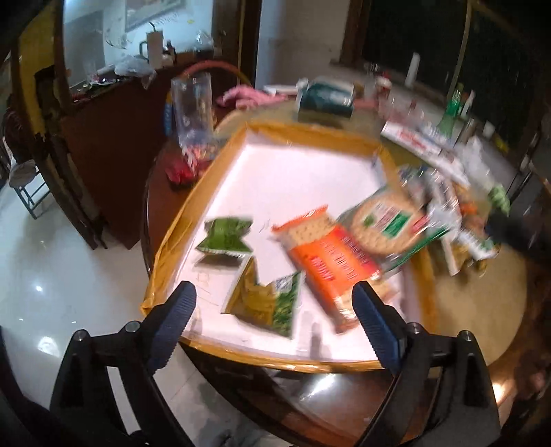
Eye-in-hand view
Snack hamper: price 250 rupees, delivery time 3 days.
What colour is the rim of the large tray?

Yellow-orange

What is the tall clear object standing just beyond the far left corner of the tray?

A clear pitcher or jug

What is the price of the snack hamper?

250 rupees

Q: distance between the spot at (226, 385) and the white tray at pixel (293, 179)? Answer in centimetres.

25.8

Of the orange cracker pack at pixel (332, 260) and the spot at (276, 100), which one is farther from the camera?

spot at (276, 100)

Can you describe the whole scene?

A white-bottomed tray holding several packets sits on a brown table in an indoor room, with a gripper's two dark fingers in the foreground. More packages, a bottle and other household items are spread on the surfaces behind it, and a shiny light floor is visible on the left.

